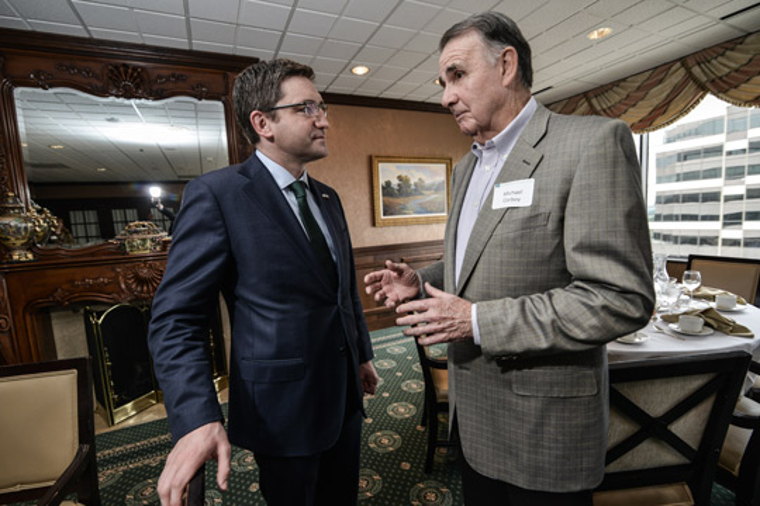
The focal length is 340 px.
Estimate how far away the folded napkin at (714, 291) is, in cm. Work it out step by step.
Edges: (694, 292), (748, 301)
Physical span ~ 39.8 cm
Apparent span = sqrt((748 - 694)**2 + (301 - 292)**2) = 55 px
Distance = focal length * physical span / apparent span = 340 * 39.8 / 55 = 246.0 cm
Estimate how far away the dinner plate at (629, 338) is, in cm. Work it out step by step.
Edges: (619, 343), (645, 334)
Physical span ~ 14.2 cm
Apparent span = sqrt((645 - 619)**2 + (343 - 334)**2) = 28 px
Distance = focal length * physical span / apparent span = 340 * 14.2 / 28 = 172.4 cm
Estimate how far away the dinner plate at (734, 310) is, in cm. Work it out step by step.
Edges: (709, 305), (748, 306)
Physical span ~ 25.3 cm
Apparent span = sqrt((748 - 709)**2 + (306 - 305)**2) = 39 px
Distance = focal length * physical span / apparent span = 340 * 25.3 / 39 = 220.6 cm
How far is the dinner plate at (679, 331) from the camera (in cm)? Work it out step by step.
Edges: (668, 328), (714, 332)
Physical span ~ 24.5 cm
Apparent span = sqrt((714 - 668)**2 + (332 - 328)**2) = 46 px
Distance = focal length * physical span / apparent span = 340 * 24.5 / 46 = 181.1 cm
